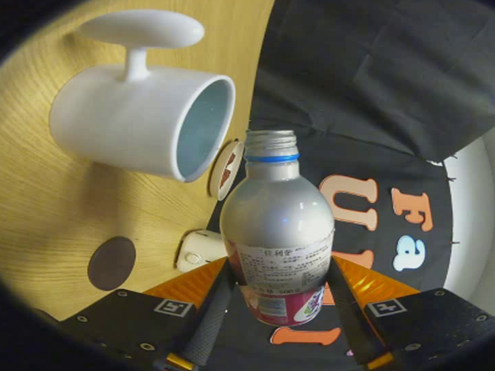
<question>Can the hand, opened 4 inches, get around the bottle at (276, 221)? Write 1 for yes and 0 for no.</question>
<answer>1</answer>
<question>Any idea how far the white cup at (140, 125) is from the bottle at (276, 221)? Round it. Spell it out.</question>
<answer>three inches</answer>
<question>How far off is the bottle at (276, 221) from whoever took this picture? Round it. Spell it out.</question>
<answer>four inches</answer>
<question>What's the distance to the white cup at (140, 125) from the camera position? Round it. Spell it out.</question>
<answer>three inches</answer>
